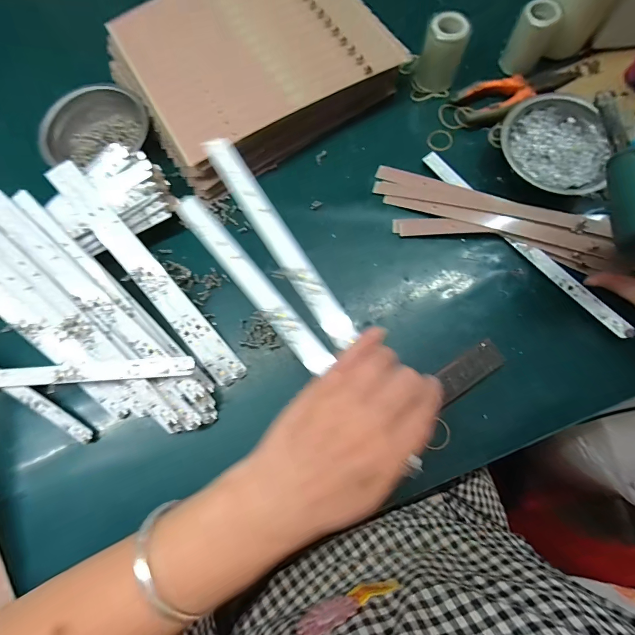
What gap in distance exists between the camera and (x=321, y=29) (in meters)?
0.390

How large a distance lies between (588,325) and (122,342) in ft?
1.572

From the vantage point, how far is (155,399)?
32.5cm

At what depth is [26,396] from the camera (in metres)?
0.346

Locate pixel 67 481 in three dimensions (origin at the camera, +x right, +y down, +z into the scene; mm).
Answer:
(-244, 161, 329)

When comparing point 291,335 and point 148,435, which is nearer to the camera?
point 291,335

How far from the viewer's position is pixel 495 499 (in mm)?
412

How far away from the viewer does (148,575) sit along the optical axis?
181 millimetres

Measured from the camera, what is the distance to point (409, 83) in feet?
1.430

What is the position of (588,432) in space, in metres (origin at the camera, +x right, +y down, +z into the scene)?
(0.403, 0.172, 0.501)

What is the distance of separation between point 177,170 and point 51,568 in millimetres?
431

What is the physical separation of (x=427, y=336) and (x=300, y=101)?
0.287 meters

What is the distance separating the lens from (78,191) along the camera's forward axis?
0.350m

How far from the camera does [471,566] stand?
0.258m

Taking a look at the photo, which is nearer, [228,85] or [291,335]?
[291,335]

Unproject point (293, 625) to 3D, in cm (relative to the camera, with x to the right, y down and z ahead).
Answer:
(-1.5, 20.1, 22.0)

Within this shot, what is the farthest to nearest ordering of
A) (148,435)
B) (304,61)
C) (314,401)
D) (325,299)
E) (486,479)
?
(486,479) → (304,61) → (148,435) → (325,299) → (314,401)

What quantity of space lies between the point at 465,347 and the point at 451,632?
0.227 metres

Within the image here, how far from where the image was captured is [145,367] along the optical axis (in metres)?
0.327

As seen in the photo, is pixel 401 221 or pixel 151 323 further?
pixel 401 221

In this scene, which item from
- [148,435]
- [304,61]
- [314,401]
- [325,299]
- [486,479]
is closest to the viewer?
[314,401]

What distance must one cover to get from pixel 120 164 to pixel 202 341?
205 millimetres

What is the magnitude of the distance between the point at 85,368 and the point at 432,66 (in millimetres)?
520
